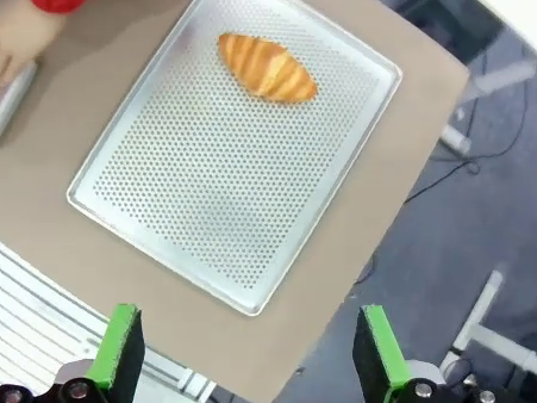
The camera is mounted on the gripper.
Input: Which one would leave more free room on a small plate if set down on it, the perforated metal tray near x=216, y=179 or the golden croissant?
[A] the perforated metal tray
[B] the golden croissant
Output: B
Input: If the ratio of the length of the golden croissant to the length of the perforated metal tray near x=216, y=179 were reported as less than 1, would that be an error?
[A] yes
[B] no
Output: B
